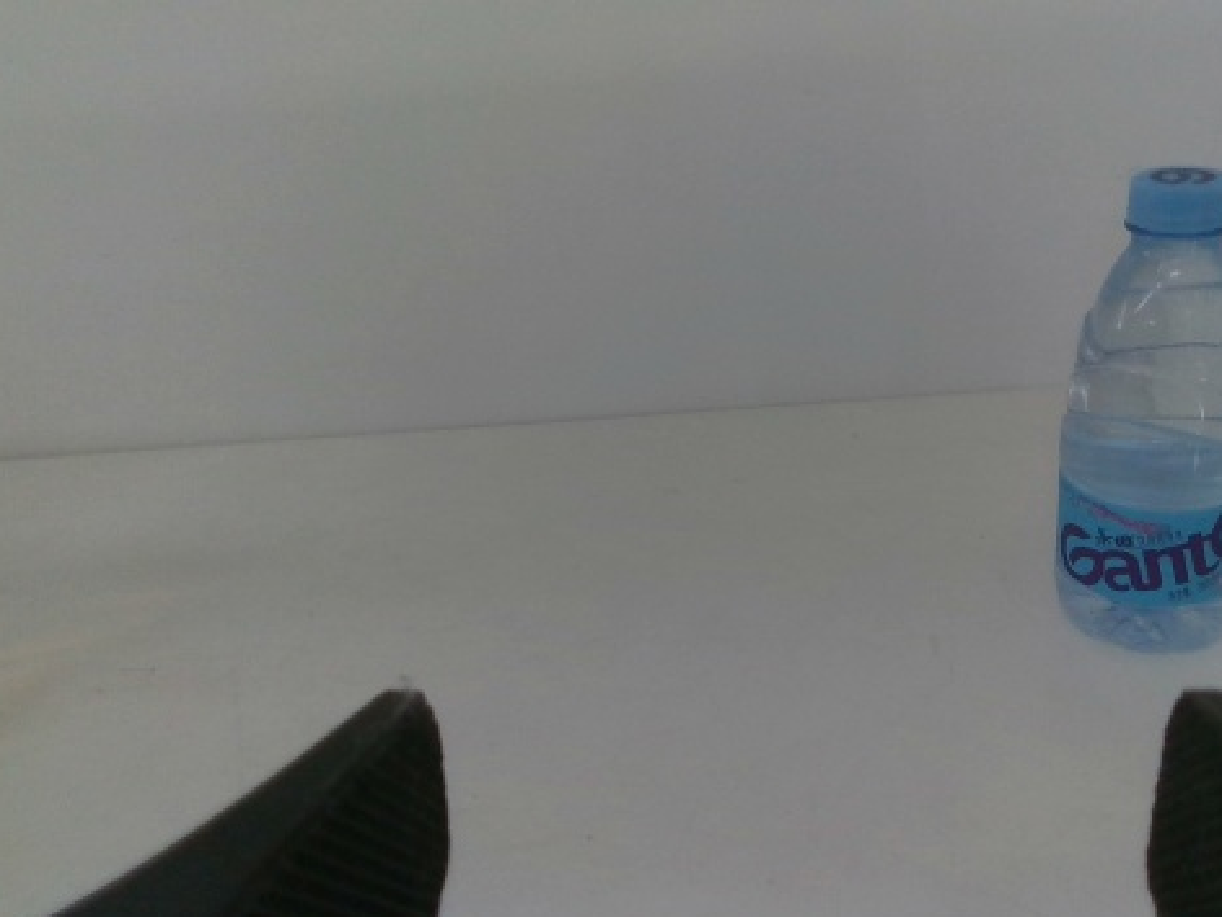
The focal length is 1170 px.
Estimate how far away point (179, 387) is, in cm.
61.7
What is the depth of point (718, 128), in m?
0.553
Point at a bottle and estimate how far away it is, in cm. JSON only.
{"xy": [1161, 428], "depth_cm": 37.7}
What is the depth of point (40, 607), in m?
0.500
